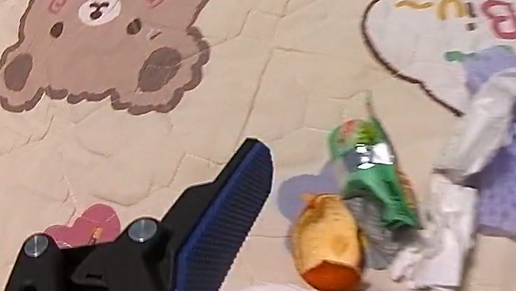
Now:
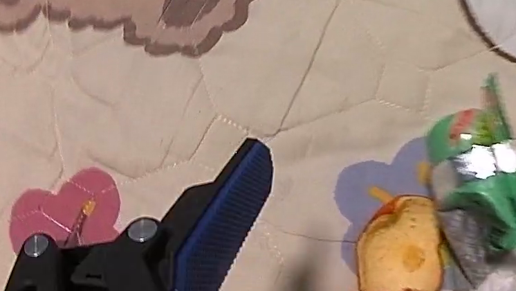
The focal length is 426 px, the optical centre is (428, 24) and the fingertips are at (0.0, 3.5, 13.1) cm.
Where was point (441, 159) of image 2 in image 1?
[336, 160]
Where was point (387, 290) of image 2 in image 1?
[313, 265]
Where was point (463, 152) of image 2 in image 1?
[349, 152]
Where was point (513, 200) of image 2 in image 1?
[390, 183]
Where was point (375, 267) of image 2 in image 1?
[311, 253]
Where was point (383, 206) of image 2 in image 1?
[307, 203]
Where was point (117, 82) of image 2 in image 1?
[110, 139]
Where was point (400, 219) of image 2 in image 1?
[325, 214]
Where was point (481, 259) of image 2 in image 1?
[388, 238]
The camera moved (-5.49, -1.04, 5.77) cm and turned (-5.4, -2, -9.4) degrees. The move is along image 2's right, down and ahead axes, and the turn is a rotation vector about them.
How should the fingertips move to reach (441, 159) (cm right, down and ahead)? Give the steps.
Same point in image 1: (336, 160)
Lens distortion: too large to triangulate
Depth ≈ 16.1 cm
Right of the camera ≈ 0.5 cm
Down from the camera ≈ 5.3 cm
Offset = (right, down, depth) − fingertips = (0.5, 5.3, 16.1) − (0.0, 3.5, 13.1) = (0.5, 1.8, 3.0) cm
If I closed now, would that point be between the fingertips? no
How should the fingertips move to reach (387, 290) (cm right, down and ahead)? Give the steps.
Same point in image 1: (313, 265)
Lens distortion: significant, but it mostly cancels in the depth
Without the rotation = (313, 265) rotated by (5.4, 2, 9.4) degrees = (301, 193)
Shift in y = 193 − 290 = -97 px
Pixels from centre = 193 − 24 = 169 px
Depth = (focal length × move down − pixels from centre × move ahead) / shift = (426 × (-1.04) − 169 × 5.77) / (-97) = (-443.04 − 975.13) / (-97) = -1418.17 / (-97) = 14.6 cm
Right of the camera ≈ -1.7 cm
Down from the camera ≈ 10.6 cm
Offset = (right, down, depth) − fingertips = (-1.7, 10.6, 14.6) − (0.0, 3.5, 13.1) = (-1.7, 7.1, 1.5) cm
If I closed now, would that point be between the fingertips? no
